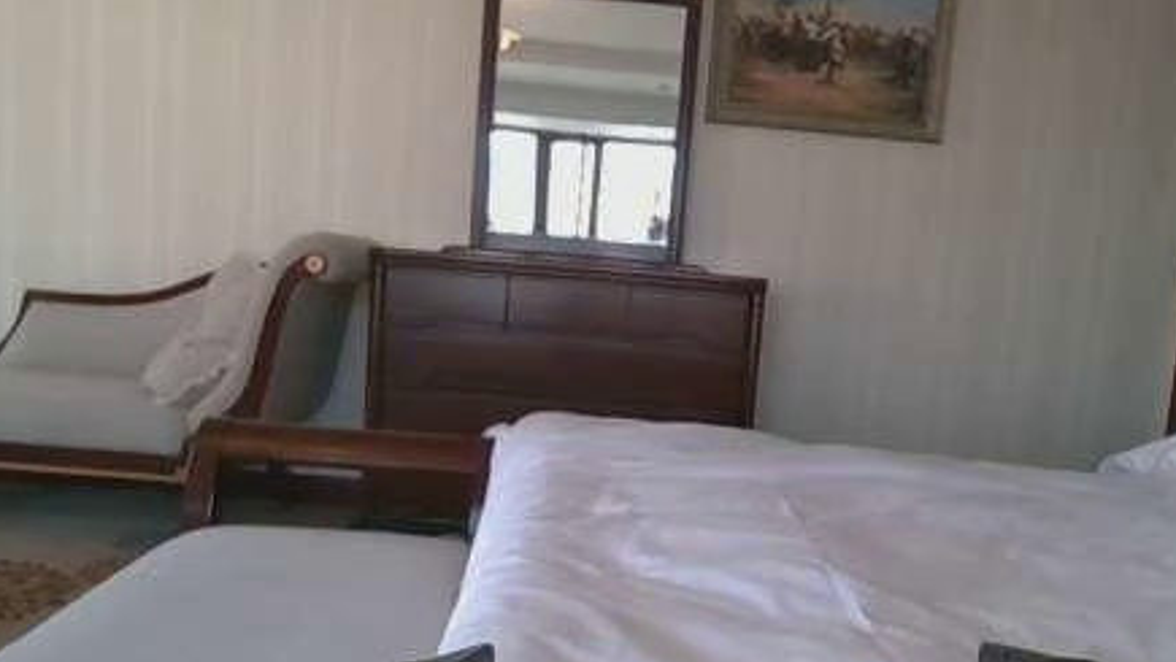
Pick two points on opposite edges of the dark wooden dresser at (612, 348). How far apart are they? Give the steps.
Physical span ~ 112.8 cm
Opposite edges: (371, 338), (757, 354)
Span in pixels = sqrt((757 - 371)**2 + (354 - 338)**2) = 386 px
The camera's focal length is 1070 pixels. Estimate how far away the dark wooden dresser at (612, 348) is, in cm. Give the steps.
Distance from the camera = focal length * physical span / span in pixels = 1070 * 112.8 / 386 = 312.7 cm
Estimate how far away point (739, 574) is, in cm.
91.0
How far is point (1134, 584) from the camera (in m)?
0.982
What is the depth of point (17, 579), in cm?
248.1
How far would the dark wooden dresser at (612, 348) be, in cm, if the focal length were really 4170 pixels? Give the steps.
Distance from the camera = focal length * physical span / span in pixels = 4170 * 112.8 / 386 = 1218.6 cm
